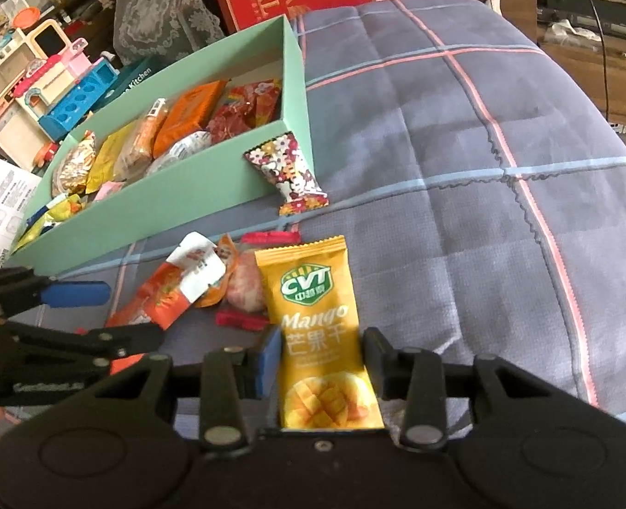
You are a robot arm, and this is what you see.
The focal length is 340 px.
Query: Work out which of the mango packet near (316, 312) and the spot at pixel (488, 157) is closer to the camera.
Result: mango packet near (316, 312)
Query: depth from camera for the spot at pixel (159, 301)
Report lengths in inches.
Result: 7.8
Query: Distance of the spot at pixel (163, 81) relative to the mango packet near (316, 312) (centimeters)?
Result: 40.6
